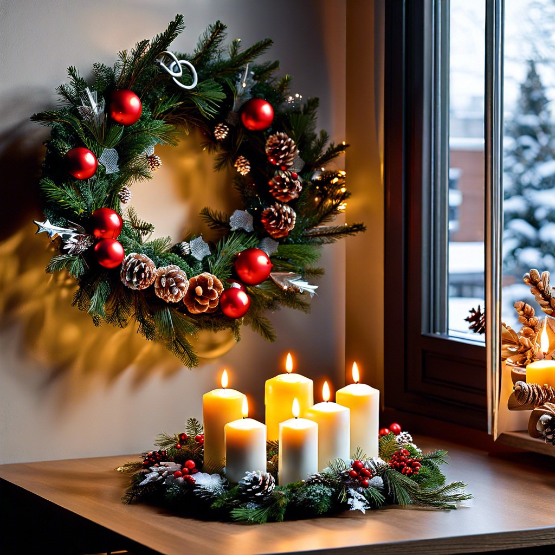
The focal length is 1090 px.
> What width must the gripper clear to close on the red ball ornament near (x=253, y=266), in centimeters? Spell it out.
six centimetres
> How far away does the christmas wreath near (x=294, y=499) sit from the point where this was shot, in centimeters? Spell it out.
one hundred fifty-eight centimetres
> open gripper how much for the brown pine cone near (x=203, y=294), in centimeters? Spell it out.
seven centimetres
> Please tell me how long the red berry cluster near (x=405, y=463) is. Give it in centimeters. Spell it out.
five centimetres
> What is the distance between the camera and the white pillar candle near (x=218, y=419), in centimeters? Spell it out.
one hundred sixty-seven centimetres
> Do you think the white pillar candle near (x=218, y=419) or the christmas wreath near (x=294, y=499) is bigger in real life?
the christmas wreath
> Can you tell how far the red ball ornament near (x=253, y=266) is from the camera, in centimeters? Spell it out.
one hundred eighty-six centimetres
